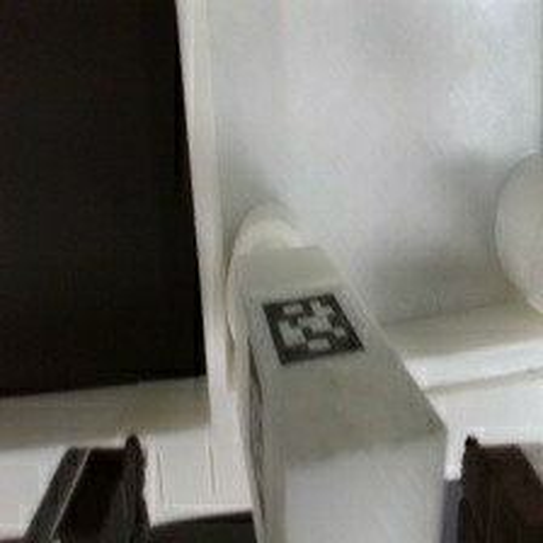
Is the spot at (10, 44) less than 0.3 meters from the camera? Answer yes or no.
Yes.
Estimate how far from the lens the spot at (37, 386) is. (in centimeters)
16.9 centimeters.
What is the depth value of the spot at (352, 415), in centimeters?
7.3 centimeters.
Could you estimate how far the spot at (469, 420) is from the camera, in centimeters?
14.8 centimeters.
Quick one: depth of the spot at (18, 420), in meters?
0.156 meters.
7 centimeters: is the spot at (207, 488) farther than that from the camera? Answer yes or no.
Yes.
